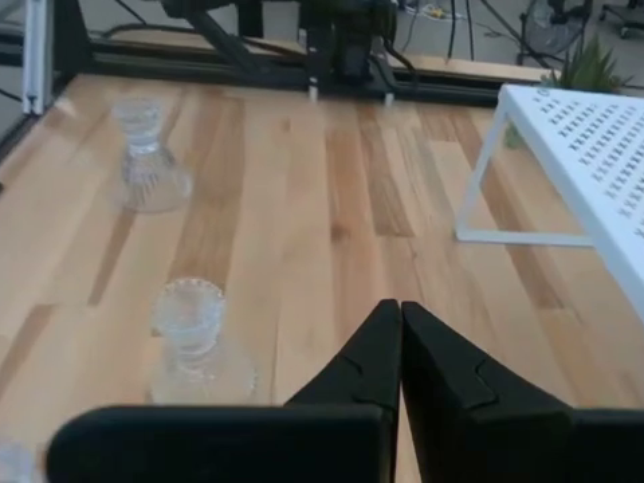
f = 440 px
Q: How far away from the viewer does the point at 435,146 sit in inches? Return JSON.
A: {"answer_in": 21.3}
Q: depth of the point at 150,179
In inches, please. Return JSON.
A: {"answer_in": 16.2}
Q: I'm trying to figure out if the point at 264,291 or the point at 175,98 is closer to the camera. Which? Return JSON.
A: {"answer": "point at 264,291"}
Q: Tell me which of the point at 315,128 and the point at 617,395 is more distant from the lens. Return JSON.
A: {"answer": "point at 315,128"}
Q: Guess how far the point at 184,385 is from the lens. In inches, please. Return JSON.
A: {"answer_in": 11.7}
